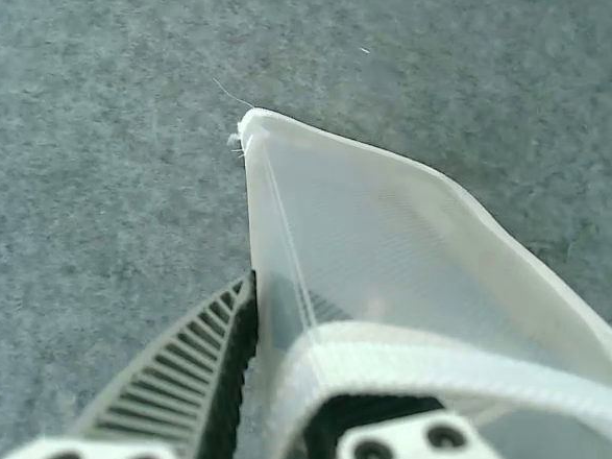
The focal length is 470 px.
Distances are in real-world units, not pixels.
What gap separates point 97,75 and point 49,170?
0.06 meters

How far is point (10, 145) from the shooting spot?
25.9 centimetres

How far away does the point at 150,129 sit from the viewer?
0.27m

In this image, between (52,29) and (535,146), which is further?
(535,146)

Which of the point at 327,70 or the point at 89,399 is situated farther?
the point at 327,70

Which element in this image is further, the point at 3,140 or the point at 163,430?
the point at 3,140

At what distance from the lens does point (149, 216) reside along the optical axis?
0.27 m

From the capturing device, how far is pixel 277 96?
286 mm

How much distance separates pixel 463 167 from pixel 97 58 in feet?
0.75

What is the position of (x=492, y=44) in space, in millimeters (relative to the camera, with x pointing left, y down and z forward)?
(-125, -124, 317)

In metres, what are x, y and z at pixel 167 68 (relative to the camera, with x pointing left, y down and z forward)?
(0.080, -0.093, 0.276)

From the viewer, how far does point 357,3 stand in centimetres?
30.1

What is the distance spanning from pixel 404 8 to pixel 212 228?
0.615 ft

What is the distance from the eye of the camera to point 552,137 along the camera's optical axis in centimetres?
32.0

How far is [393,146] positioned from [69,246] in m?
0.20

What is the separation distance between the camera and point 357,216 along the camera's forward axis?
263 millimetres

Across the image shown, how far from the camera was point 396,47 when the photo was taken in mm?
303

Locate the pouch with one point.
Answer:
[395,243]
